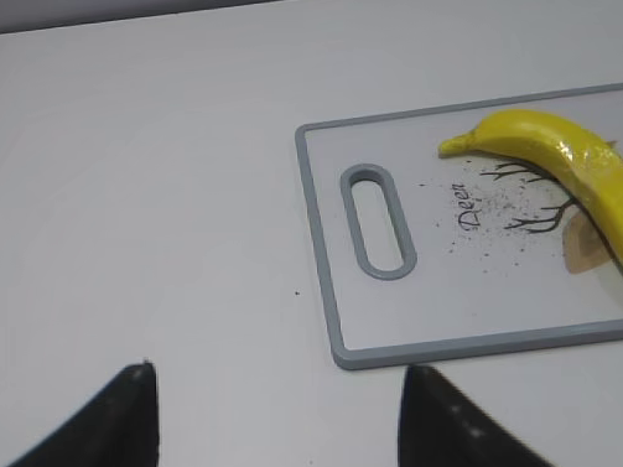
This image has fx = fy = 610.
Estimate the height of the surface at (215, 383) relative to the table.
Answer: Approximately 0.0 inches.
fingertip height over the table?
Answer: Approximately 8.8 inches.
